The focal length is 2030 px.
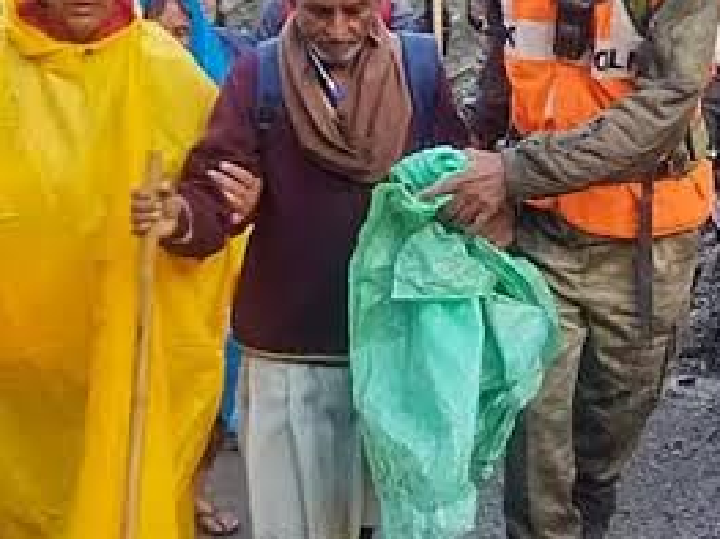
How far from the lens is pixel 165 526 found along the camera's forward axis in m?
5.33

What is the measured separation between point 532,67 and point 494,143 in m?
0.44

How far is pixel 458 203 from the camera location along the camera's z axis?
16.4 feet

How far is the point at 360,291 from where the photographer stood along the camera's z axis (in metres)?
5.05

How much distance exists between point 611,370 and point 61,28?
1722 mm

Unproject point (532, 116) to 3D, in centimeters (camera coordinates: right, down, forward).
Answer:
(44, -39, 529)

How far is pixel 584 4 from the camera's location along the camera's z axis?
16.8 feet

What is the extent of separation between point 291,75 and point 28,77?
72 cm

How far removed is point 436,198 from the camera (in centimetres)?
498

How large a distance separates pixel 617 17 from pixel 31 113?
150 centimetres

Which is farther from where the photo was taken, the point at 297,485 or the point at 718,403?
the point at 718,403

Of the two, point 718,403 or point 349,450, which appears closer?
point 349,450

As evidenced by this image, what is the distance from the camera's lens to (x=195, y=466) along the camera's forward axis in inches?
217

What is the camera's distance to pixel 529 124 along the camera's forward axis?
5297mm

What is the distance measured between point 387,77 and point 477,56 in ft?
24.8

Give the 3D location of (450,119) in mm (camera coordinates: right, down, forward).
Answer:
(230, -385, 5268)

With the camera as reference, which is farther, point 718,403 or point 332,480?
point 718,403

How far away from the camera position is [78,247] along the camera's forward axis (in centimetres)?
532

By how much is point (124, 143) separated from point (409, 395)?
99cm

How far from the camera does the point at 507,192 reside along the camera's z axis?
5056mm

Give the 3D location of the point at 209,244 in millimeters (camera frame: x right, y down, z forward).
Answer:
(-379, -62, 5104)
